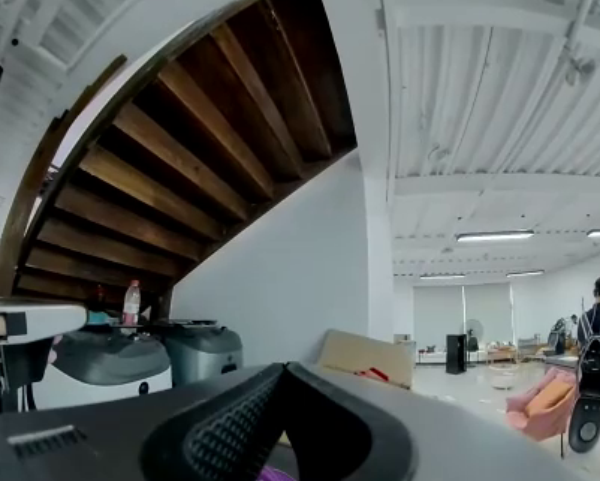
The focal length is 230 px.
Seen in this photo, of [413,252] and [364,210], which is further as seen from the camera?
[413,252]

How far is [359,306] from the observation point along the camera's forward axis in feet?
4.767

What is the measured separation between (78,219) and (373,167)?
6.785ft

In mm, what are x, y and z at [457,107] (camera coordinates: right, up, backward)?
(1142, 975, -1348)

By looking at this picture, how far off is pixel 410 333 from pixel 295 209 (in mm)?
4811

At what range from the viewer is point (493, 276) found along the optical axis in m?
4.188

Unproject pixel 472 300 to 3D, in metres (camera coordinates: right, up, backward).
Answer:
(4.169, -1.382, -4.642)

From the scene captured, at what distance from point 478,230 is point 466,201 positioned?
3.622 feet

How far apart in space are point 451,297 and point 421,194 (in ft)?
13.333

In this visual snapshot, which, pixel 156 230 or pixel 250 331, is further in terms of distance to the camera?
pixel 250 331

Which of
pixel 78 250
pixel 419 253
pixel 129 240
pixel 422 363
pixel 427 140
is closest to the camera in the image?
pixel 78 250

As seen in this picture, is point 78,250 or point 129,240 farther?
point 129,240

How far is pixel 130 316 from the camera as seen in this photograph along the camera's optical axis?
747mm

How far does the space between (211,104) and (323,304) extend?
1391mm

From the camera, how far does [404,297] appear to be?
5.213 meters

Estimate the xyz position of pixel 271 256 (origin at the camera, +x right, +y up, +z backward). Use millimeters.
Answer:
(-215, -124, -1692)

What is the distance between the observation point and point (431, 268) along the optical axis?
447.0 centimetres

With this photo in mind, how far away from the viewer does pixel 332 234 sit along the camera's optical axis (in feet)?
5.362

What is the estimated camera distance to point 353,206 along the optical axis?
1.666m

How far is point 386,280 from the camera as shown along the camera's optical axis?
75.92 inches

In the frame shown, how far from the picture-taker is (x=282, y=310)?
1.561m

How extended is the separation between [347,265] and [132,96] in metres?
1.523

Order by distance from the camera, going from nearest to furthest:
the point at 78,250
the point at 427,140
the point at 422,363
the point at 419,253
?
1. the point at 78,250
2. the point at 427,140
3. the point at 419,253
4. the point at 422,363
